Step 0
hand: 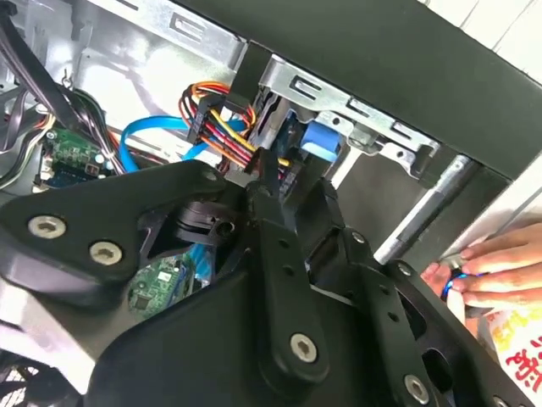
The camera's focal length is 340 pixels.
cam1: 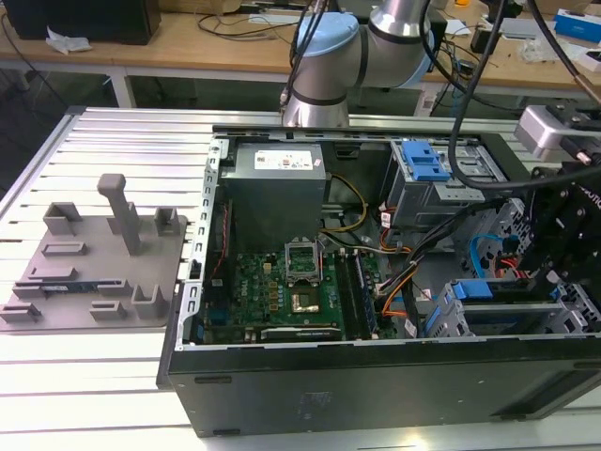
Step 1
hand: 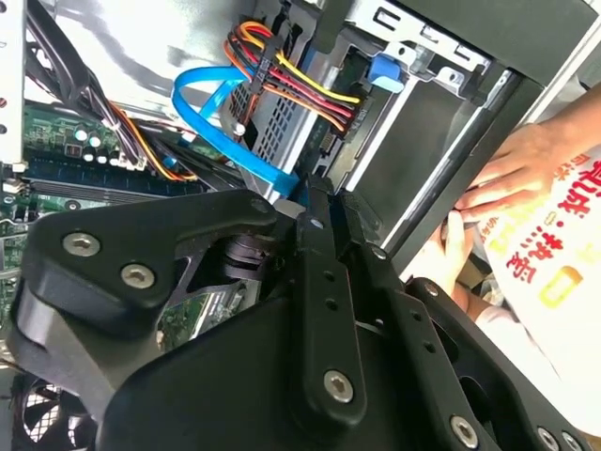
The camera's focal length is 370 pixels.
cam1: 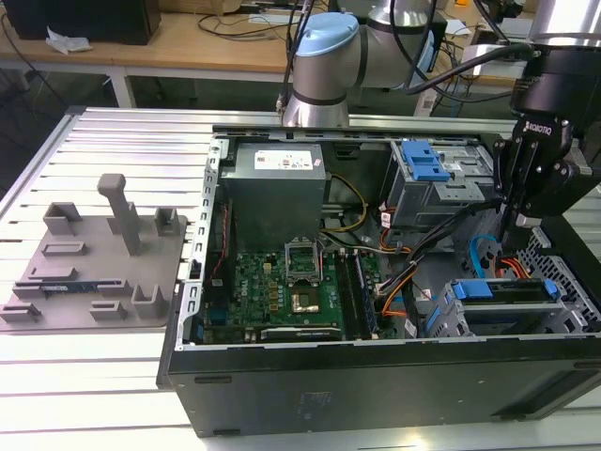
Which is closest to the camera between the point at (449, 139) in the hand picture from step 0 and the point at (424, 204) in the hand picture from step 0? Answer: the point at (449, 139) in the hand picture from step 0
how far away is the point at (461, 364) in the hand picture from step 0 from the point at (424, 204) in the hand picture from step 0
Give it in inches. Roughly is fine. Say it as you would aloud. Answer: four inches
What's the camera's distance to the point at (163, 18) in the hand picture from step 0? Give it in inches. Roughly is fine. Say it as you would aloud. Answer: four inches
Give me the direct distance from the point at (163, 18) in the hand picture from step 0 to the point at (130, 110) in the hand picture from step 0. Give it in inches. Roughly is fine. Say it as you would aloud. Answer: eight inches
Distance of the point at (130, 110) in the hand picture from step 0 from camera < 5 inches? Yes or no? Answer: no
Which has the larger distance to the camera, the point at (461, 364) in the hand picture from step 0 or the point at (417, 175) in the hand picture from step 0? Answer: the point at (417, 175) in the hand picture from step 0
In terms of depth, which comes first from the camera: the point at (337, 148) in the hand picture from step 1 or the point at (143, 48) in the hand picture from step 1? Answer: the point at (337, 148) in the hand picture from step 1
